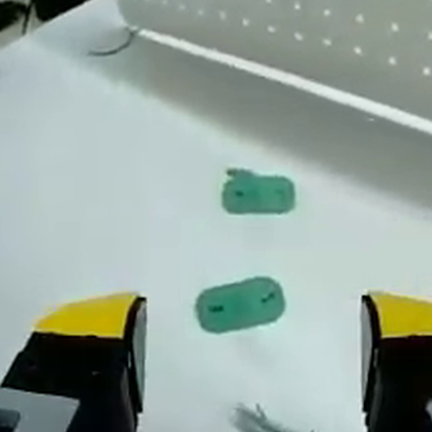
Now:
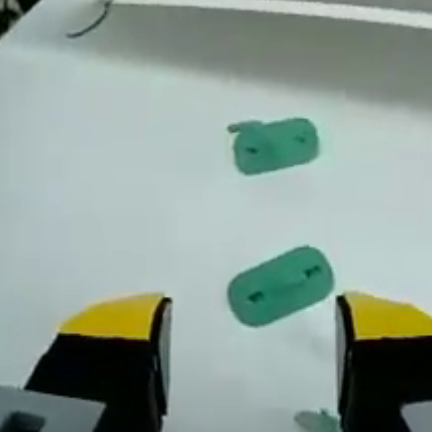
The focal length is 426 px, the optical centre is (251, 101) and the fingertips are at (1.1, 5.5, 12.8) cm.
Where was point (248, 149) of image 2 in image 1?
[236, 192]
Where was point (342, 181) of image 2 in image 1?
[310, 235]
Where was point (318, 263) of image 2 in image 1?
[273, 292]
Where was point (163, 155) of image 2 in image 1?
[159, 181]
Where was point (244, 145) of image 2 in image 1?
[233, 188]
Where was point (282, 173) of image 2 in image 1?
[259, 217]
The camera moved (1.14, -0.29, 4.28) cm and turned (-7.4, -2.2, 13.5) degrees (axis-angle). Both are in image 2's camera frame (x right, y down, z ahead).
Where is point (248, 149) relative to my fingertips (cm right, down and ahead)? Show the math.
Match in image 1: (236, 192)
Lens distortion: small
Corrected for the turn = (236, 192) rotated by (7.4, 2.2, -13.5) degrees = (267, 135)
Shift in x = 267 - 248 = 19 px
Pixels from centre = 267 - 251 = 16 px
Depth = (focal length * move right - pixels from centre * move ahead) / shift = (426 * 1.14 - 16 * 4.28) / 19 = (485.64 - 68.48) / 19 = 417.16 / 19 = 22.0 cm
Right of the camera = (x - centre x) * depth / focal length = (248 - 251) * 22.0 / 426 = -0.2 cm
Down from the camera = (y - centre y) * depth / focal length = (149 - 101) * 22.0 / 426 = 2.5 cm
From the fingertips = (right, down, depth) - fingertips = (-0.2, 2.5, 22.0) - (1.1, 5.5, 12.8) = (-1.3, -3.0, 9.2) cm
If I closed now, would that point be between the fingertips? no
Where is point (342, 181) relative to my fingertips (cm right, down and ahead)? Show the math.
Match in image 1: (310, 235)
Lens distortion: too large to triangulate
Depth by eye ≈ 19.8 cm
Right of the camera = (x - centre x) * depth / focal length = (342 - 251) * 19.8 / 426 = 4.2 cm
Down from the camera = (y - centre y) * depth / focal length = (181 - 101) * 19.8 / 426 = 3.7 cm
From the fingertips = (right, down, depth) - fingertips = (4.2, 3.7, 19.8) - (1.1, 5.5, 12.8) = (3.1, -1.8, 7.0) cm
If I closed now, would that point be between the fingertips? no
